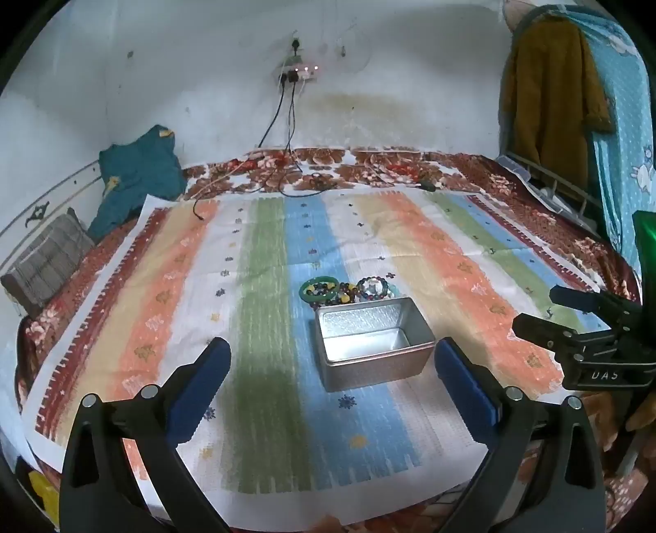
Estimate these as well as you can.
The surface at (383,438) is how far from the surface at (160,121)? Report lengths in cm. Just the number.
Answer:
138.0
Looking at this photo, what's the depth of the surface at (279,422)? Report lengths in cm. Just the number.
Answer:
26.0
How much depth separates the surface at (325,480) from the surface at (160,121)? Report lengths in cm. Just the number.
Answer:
62.5
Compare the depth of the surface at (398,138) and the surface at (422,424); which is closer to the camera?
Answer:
surface at (422,424)
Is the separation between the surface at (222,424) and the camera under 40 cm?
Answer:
yep
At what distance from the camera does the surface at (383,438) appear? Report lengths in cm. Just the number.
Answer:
24.0
